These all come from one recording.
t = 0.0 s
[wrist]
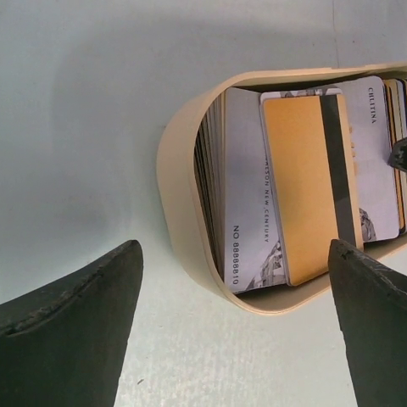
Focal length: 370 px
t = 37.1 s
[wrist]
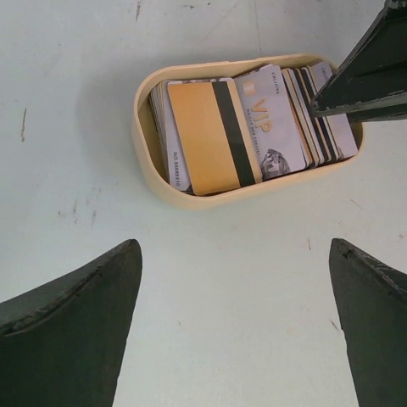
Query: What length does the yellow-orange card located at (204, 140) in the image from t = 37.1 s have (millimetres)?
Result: 85
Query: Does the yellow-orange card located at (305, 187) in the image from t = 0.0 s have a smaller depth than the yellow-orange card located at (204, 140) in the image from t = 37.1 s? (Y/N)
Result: Y.
